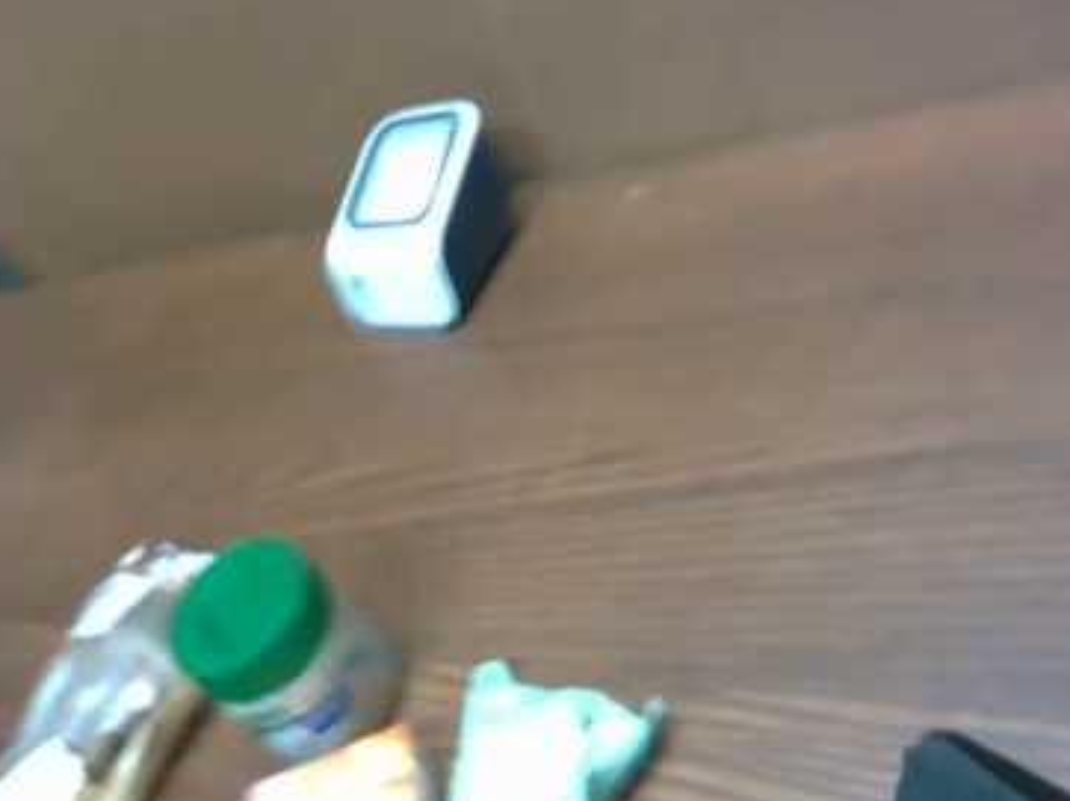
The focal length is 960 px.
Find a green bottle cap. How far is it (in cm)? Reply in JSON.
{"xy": [249, 625], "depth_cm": 37.0}
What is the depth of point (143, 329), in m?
0.794
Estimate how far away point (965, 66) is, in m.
0.522
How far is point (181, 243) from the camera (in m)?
0.894
